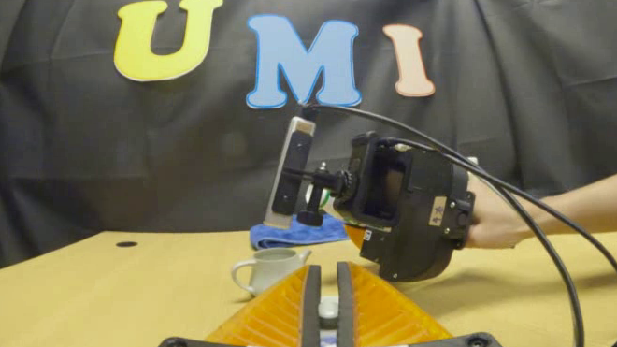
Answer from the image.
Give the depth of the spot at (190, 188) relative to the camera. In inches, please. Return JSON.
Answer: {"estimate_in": 33.1}
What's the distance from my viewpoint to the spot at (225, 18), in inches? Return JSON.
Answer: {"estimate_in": 32.2}
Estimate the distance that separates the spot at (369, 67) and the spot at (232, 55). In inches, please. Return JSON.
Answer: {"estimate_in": 17.8}
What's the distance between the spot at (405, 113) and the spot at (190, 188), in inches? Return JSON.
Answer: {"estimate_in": 29.3}
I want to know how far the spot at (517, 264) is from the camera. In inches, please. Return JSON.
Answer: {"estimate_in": 14.5}
